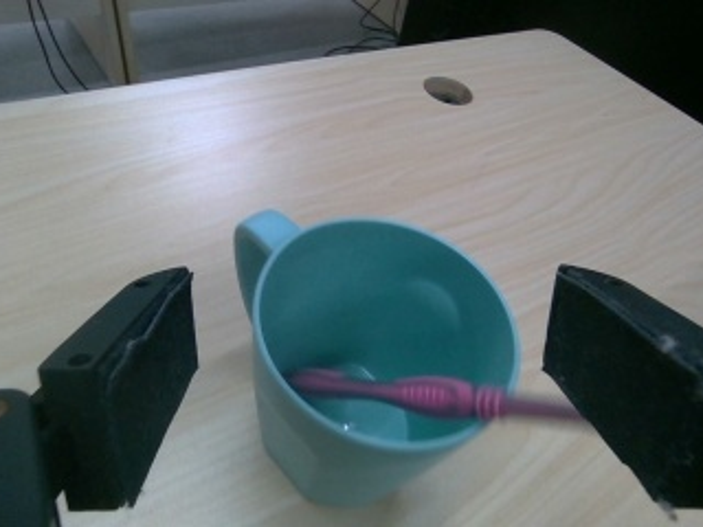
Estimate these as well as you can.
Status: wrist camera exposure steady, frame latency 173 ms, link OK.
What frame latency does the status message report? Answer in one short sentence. The frame latency is 173 ms.
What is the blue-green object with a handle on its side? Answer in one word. Mug
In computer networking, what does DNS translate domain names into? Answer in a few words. IP addresses
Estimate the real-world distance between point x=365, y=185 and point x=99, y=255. 18.3cm
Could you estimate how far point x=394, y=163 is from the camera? 37.4cm
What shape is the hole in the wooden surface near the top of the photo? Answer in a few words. Round, like a circle
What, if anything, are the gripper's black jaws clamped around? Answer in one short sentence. The jaws are open and not clamped around anything.
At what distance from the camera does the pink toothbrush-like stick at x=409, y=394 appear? 16.4cm
